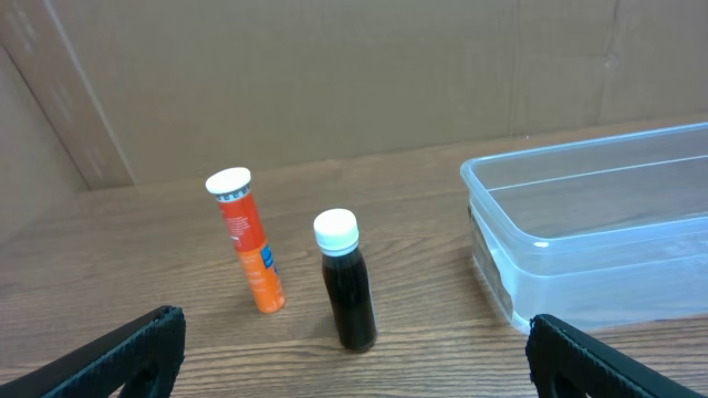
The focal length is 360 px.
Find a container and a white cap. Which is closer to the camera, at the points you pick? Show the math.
Container: at (589, 208), depth ≈ 35.8 cm
White cap: at (335, 222), depth ≈ 24.5 cm
Depths: 24.5 < 35.8
Closer to the camera: white cap
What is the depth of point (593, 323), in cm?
26.7
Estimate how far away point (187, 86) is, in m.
0.57
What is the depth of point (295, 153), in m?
0.62
